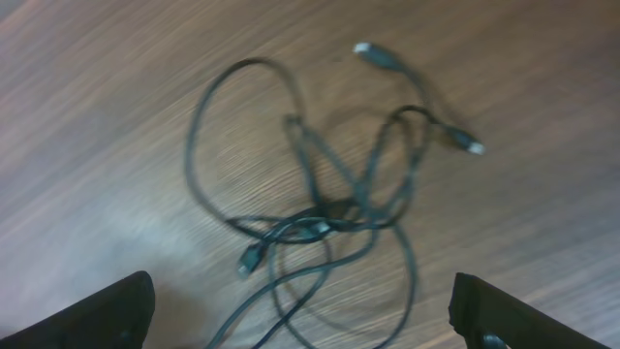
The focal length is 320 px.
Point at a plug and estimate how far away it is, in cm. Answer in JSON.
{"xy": [253, 257], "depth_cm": 24.2}
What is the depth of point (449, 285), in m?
0.21
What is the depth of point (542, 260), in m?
0.20
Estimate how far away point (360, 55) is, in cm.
24.9
